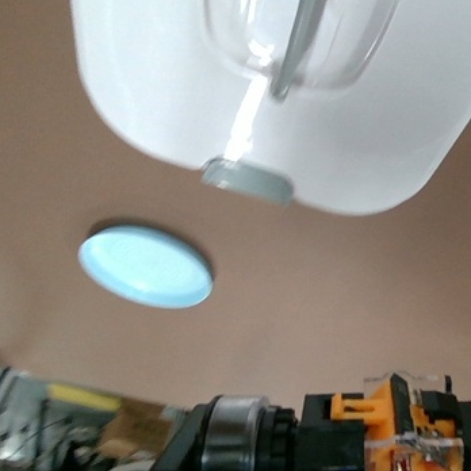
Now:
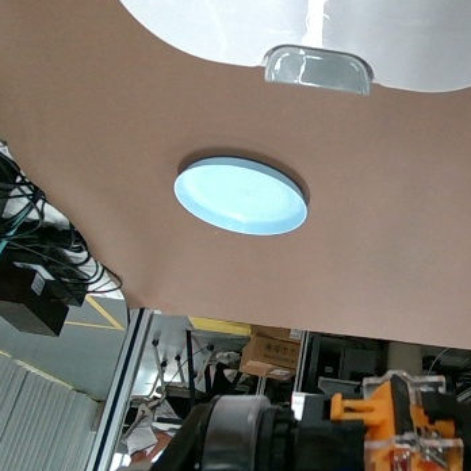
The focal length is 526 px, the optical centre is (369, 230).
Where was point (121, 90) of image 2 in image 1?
[50, 152]
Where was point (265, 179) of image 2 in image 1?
[175, 253]
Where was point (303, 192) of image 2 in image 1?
[210, 271]
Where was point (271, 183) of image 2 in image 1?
[180, 258]
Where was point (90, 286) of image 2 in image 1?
out of view
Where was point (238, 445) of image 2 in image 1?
moved
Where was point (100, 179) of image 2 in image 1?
[1, 229]
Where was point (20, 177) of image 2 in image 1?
out of view
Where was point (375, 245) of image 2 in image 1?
[270, 330]
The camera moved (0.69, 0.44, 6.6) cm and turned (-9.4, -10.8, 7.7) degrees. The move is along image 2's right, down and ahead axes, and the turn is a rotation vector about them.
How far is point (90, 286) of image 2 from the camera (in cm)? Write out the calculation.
Same point in image 1: out of view, so can't triangulate
Estimated depth ≈ 110.9 cm
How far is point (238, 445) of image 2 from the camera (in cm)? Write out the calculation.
Same point in image 1: it moved, so can't triangulate
Estimated depth ≈ 12.7 cm
